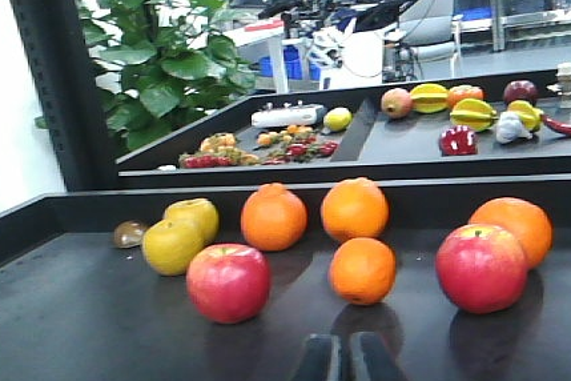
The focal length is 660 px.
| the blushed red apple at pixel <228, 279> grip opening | 0.09 meters. |
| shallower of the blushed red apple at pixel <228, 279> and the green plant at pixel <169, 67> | The blushed red apple. |
